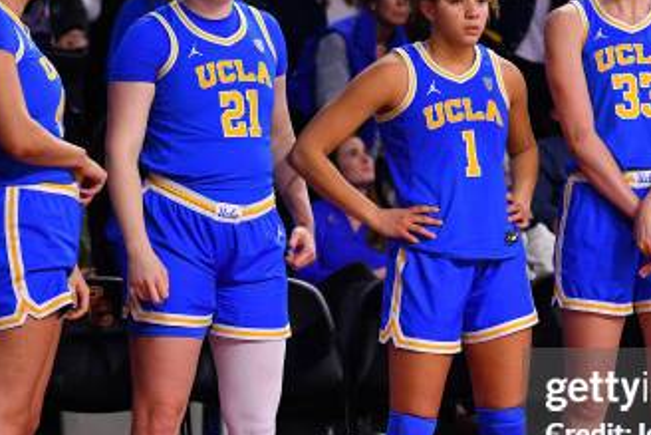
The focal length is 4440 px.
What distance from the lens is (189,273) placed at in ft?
41.3

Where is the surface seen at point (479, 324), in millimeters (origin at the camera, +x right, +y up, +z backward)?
(453, -316, -13077)

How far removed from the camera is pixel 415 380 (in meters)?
13.0

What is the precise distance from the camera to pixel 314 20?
64.6 ft

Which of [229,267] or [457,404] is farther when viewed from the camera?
[457,404]

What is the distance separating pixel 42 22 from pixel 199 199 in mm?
5531

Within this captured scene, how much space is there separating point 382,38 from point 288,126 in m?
5.61

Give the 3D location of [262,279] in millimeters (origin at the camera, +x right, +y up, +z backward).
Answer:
(-180, -177, -12786)

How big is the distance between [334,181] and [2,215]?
1.60 meters

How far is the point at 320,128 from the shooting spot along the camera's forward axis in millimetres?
13226

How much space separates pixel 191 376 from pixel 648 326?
1.71 metres

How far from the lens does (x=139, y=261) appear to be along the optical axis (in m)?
12.4

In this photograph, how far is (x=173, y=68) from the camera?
41.5ft

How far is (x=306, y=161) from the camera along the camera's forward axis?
13218 mm

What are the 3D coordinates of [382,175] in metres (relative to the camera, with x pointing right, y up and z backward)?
(0.23, 0.17, -17.69)

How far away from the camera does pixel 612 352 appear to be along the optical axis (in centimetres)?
1367

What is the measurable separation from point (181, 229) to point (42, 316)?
908 mm

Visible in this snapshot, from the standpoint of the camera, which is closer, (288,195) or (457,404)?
(288,195)

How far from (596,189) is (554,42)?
1.55 ft

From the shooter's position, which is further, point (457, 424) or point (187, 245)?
point (457, 424)

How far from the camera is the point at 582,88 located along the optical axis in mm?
13579
